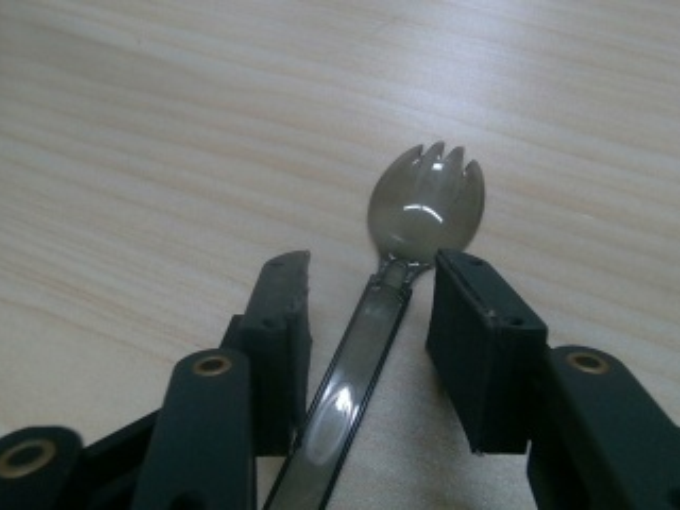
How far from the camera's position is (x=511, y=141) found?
0.148m

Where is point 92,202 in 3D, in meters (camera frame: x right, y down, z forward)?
(-0.072, -0.015, 0.132)

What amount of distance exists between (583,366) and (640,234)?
0.274 ft

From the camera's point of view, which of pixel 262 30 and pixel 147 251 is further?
pixel 262 30

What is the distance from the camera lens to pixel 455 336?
0.267 feet

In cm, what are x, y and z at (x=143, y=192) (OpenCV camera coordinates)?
(-5.8, -1.9, 13.4)

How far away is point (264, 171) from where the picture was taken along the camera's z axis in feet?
0.458

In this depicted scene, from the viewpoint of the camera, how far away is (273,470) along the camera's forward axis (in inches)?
3.87

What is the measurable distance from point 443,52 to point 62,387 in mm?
160

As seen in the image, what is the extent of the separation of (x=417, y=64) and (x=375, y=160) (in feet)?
0.158

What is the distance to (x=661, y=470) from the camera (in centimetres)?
4.9

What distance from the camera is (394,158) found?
14.3 cm

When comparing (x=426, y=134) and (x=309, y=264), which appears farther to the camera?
(x=426, y=134)

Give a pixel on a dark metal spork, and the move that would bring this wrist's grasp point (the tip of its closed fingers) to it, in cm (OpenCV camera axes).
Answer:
[426, 202], offset (1.8, -2.1, 1.9)

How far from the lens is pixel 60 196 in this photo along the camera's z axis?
0.437 ft

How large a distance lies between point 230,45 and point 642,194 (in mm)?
146

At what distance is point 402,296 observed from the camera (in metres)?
0.118
